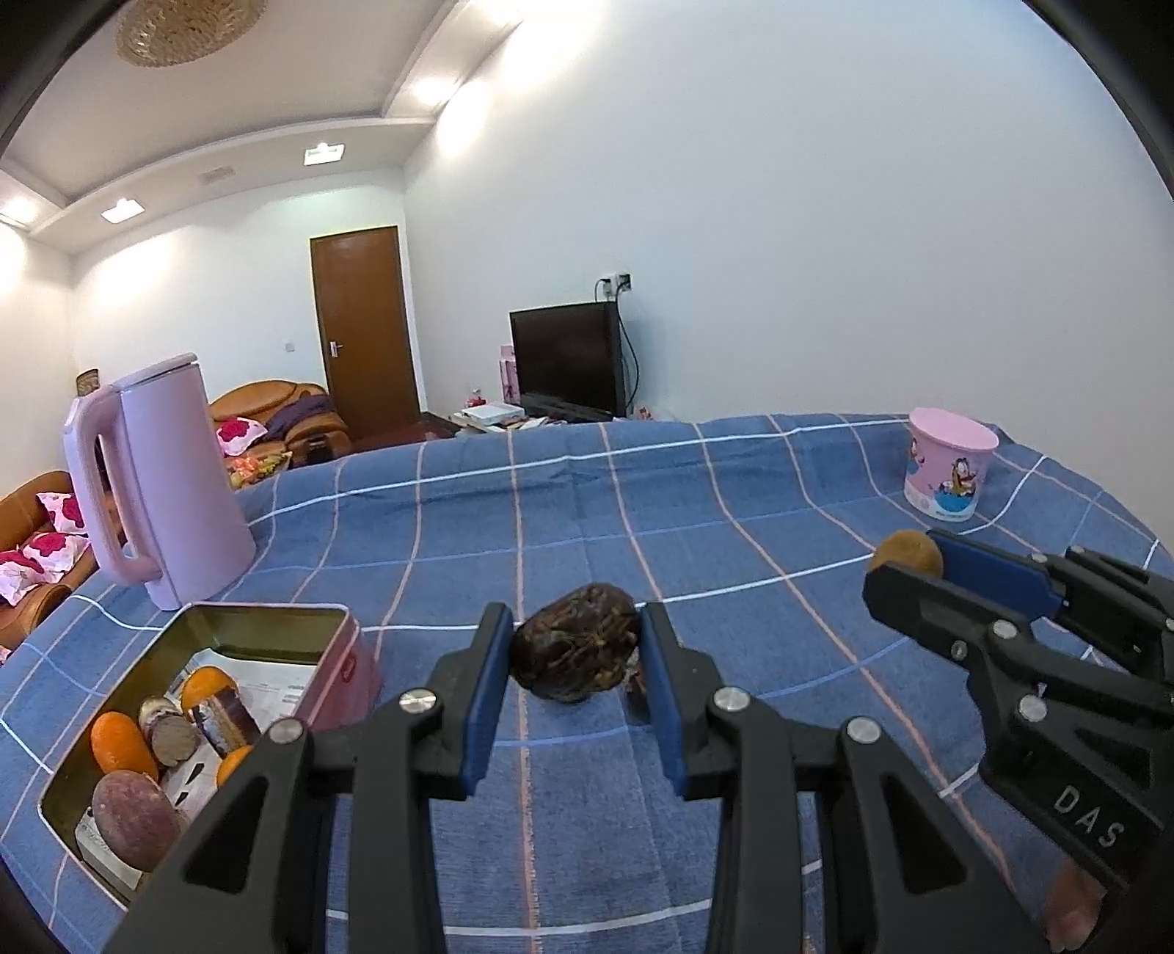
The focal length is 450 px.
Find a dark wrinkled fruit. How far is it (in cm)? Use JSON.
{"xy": [572, 650], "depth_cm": 10.1}
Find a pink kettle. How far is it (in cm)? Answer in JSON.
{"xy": [189, 538], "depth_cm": 28.8}
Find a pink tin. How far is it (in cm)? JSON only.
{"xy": [952, 448], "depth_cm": 29.1}
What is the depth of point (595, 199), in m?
1.547
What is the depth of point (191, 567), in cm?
29.0
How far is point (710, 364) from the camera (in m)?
1.399
